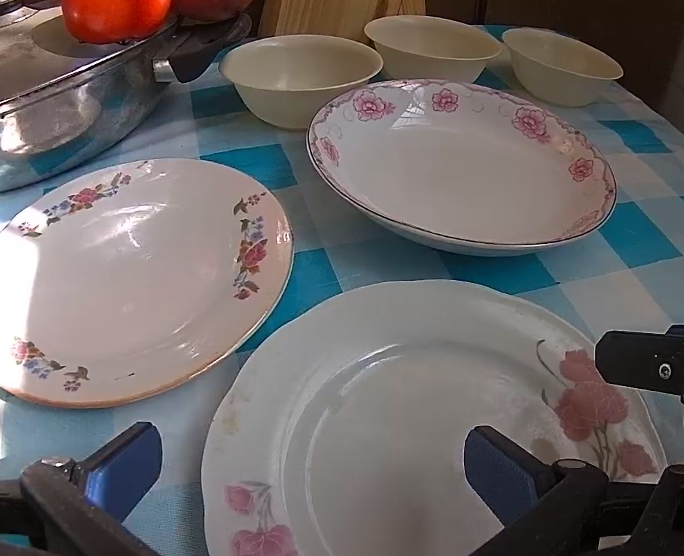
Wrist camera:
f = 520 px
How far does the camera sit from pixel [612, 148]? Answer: 379 mm
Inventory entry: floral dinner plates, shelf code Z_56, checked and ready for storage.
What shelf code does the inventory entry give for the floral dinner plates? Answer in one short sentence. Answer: The shelf code for the floral dinner plates is Z_56.
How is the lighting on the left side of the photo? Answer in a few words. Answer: Bright, with glare on the plate
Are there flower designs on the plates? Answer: Yes, the plates are decorated with flowers.
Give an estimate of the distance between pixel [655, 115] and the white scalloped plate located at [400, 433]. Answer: 454 mm
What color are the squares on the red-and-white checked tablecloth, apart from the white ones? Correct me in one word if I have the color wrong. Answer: Blue
